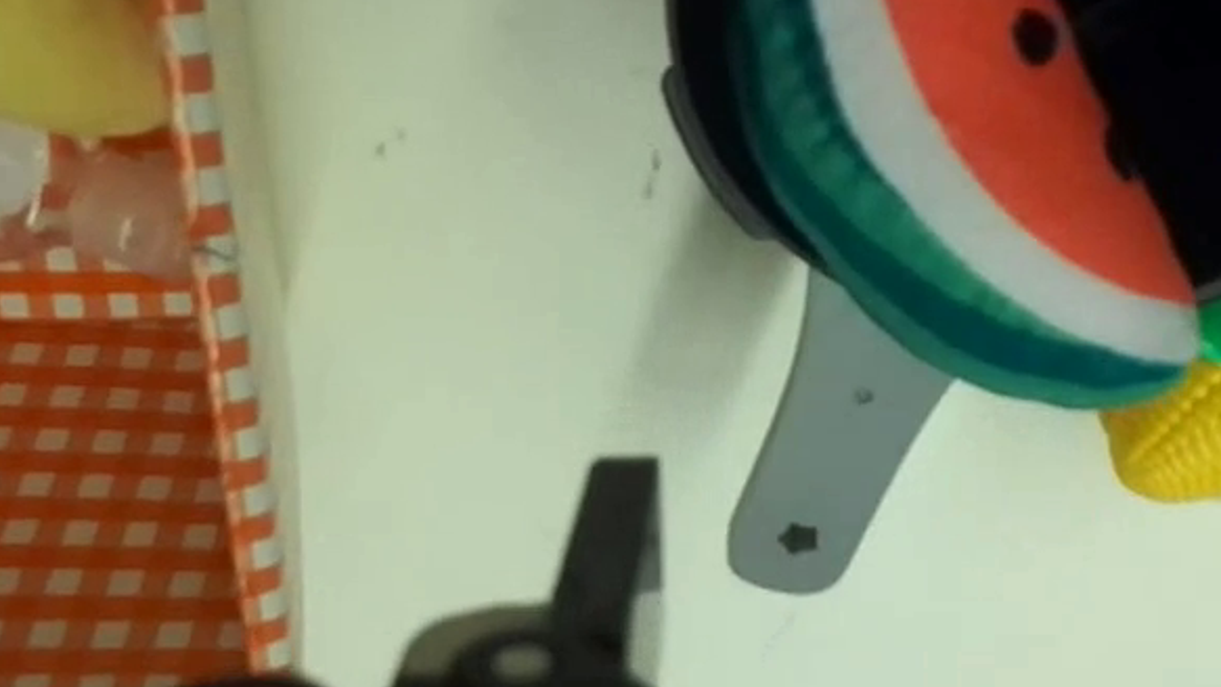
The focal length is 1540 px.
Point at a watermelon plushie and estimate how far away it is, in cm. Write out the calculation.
Location: (922, 109)
Opposite edges: (738, 90), (1055, 1)
Apparent size = sqrt((1055 - 738)**2 + (90 - 1)**2) = 329 px
Physical size ~ 4.6 cm
Depth = focal length * physical size / apparent size = 1540 * 4.6 / 329 = 21.5 cm
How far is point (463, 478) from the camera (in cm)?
35.4
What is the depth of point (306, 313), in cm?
32.6
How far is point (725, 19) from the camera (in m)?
0.222
